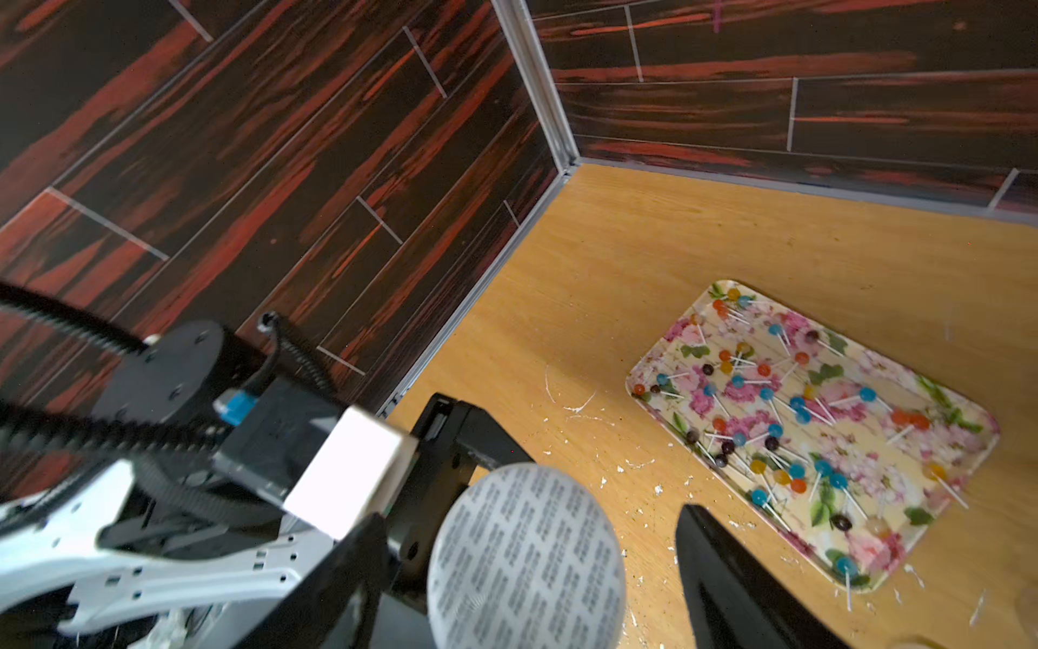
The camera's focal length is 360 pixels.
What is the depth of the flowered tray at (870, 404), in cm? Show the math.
Actual size ~ 21.2 cm
Edge pixels: (744, 496), (877, 352)
Size in the image = sqrt((877 - 744)**2 + (496 - 352)**2) = 196 px
Depth = focal length * actual size / size in the image = 360 * 21.2 / 196 = 38.9 cm
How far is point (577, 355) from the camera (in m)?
0.581
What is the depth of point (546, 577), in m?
0.096
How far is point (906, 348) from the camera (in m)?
0.403
